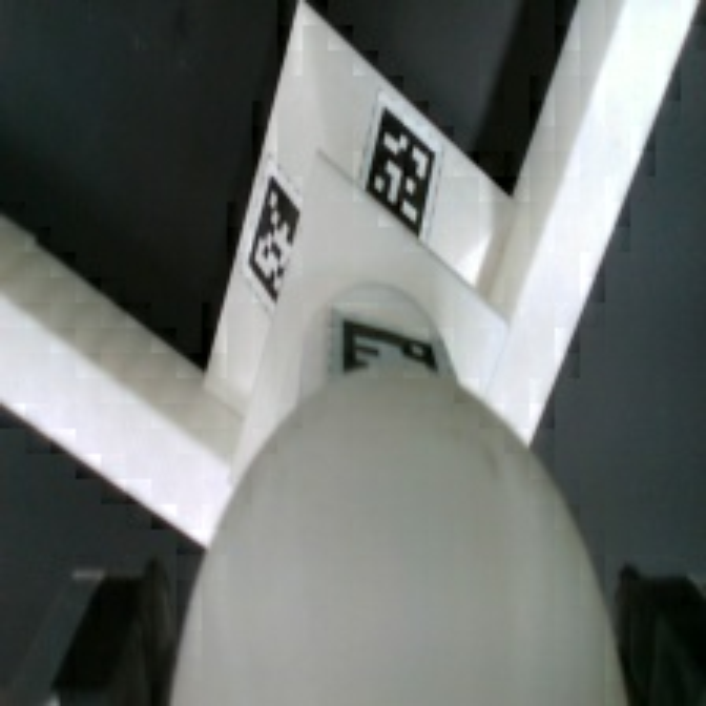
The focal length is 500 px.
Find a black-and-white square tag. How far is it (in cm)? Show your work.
Pixel: (401, 159)
Opposite edges: (366, 160), (437, 173)
Size in pixels = sqrt((437 - 366)^2 + (173 - 160)^2) = 72 px
Actual size: about 2.6 cm
Distance = focal length * actual size / size in pixels = 500 * 2.6 / 72 = 18.1 cm
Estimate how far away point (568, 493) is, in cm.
21.5
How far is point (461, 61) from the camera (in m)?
0.179
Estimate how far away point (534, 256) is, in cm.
16.2
